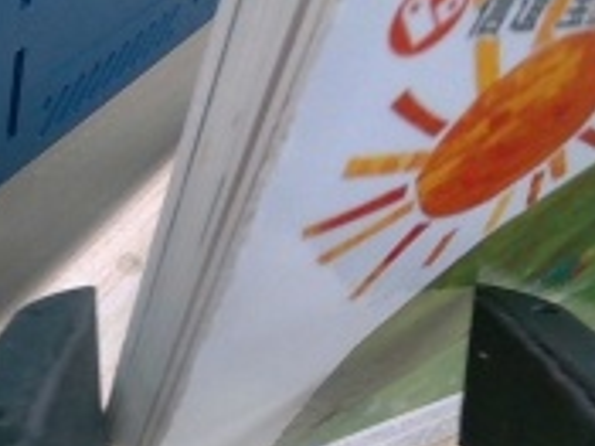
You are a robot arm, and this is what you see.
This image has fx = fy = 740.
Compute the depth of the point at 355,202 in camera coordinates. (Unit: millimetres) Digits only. 71
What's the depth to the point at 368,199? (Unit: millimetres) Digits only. 72
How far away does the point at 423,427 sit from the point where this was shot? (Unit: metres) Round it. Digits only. 0.16
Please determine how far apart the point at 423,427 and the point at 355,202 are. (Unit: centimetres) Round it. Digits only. 11
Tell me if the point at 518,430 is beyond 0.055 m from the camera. Yes.
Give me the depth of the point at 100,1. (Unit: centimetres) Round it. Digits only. 17
